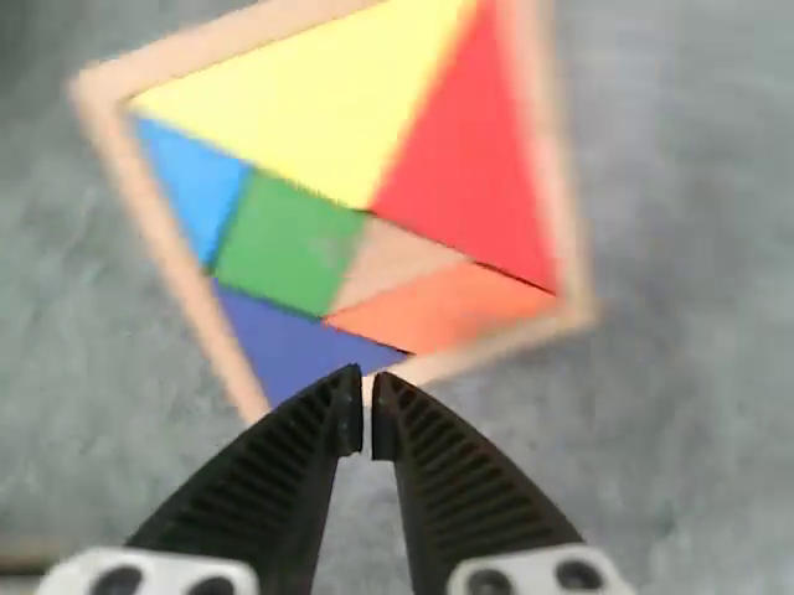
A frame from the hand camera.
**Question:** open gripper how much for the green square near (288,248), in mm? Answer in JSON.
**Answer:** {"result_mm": 36}

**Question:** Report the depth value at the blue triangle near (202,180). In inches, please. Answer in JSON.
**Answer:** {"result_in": 6.4}

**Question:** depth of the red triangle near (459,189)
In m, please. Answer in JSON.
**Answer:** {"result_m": 0.166}

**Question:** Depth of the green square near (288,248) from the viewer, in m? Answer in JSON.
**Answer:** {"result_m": 0.170}

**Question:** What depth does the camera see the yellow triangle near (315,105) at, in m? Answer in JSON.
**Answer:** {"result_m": 0.158}

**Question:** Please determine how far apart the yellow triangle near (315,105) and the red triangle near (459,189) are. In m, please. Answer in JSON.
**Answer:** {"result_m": 0.047}

